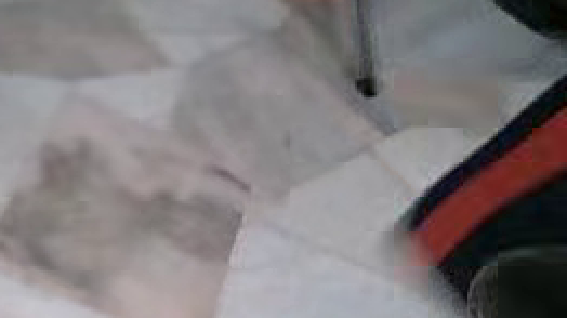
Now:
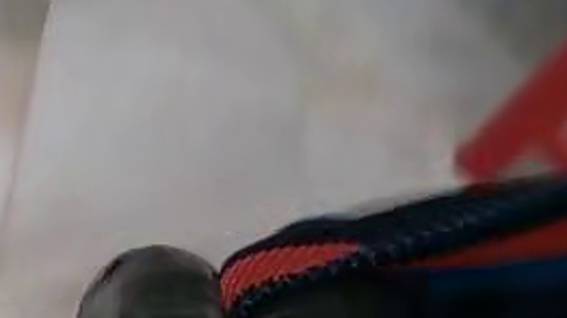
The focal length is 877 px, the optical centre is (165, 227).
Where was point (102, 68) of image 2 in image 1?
[285, 287]
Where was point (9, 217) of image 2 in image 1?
out of view
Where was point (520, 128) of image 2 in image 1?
out of view
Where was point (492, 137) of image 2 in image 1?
out of view
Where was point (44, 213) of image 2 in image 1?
out of view
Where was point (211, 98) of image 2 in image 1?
out of view
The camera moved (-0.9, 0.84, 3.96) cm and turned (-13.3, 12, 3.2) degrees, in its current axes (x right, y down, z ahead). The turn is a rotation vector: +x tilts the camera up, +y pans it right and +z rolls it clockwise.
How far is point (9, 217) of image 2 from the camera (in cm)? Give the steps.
Match in image 1: out of view, so can't triangulate
Depth ≈ 88.7 cm
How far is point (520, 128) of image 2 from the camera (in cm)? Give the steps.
Match in image 1: out of view, so can't triangulate
Depth ≈ 93.1 cm
